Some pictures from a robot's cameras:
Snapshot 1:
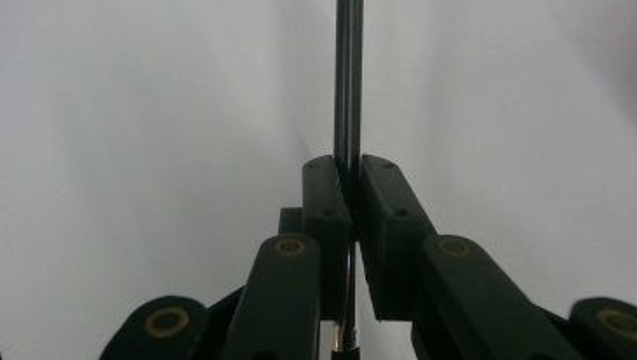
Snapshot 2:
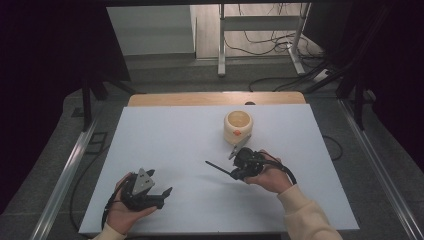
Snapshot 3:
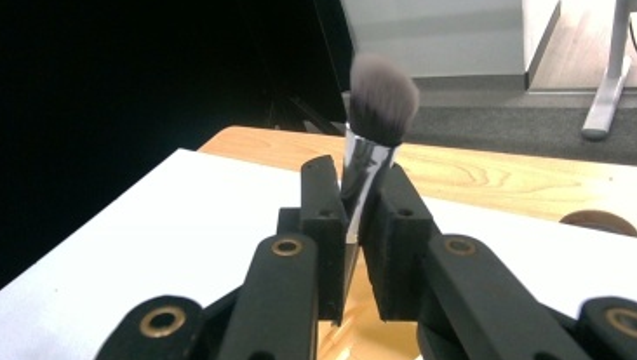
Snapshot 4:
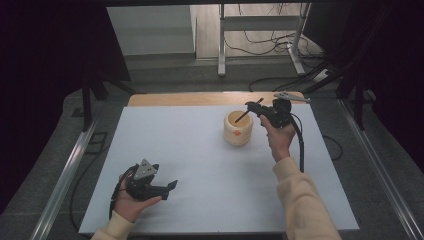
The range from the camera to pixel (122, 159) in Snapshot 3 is 117.8 centimeters.
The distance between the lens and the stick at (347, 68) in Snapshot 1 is 9.2 centimeters.
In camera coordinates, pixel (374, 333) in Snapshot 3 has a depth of 25.9 centimeters.
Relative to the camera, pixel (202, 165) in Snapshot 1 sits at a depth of 15.8 centimeters.
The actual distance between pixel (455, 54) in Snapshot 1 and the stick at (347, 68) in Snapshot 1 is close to 8.5 centimeters.
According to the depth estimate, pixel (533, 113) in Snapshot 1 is 15.1 centimeters from the camera.
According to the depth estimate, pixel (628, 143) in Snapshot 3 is 115.4 centimeters from the camera.
